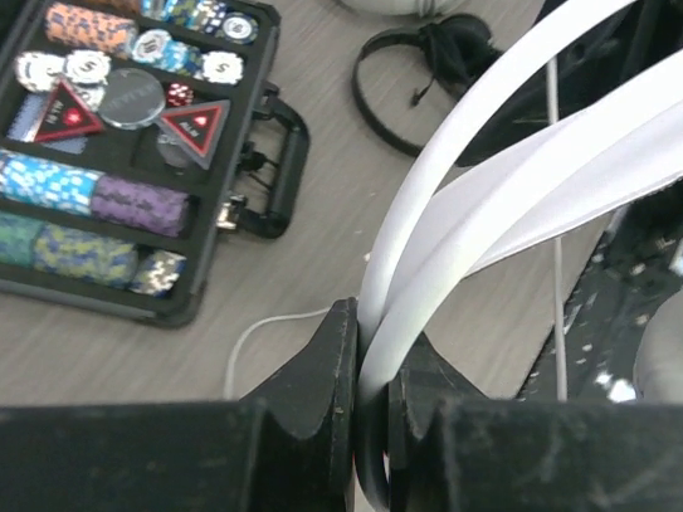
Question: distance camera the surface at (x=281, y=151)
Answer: 551 mm

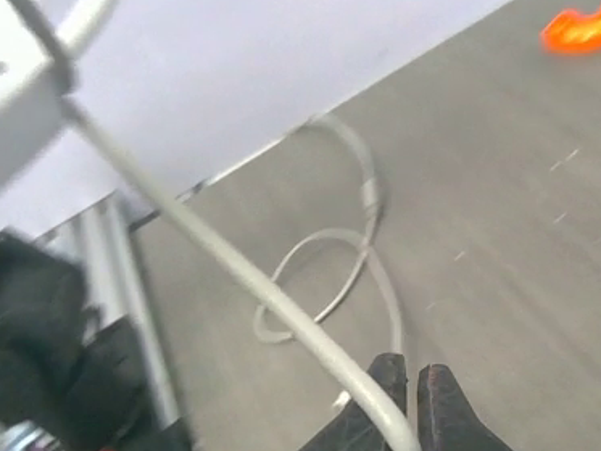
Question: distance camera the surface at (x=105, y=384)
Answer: 470 mm

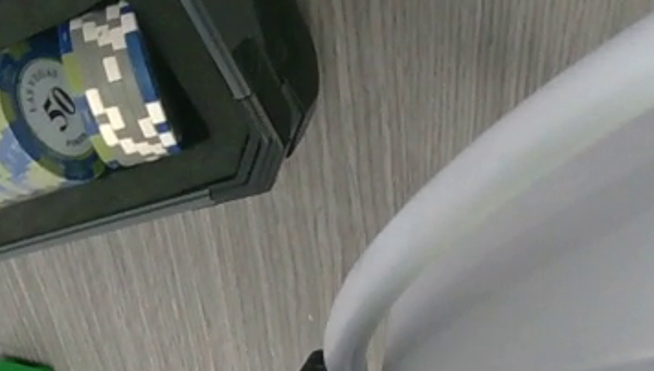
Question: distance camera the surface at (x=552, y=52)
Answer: 220 mm

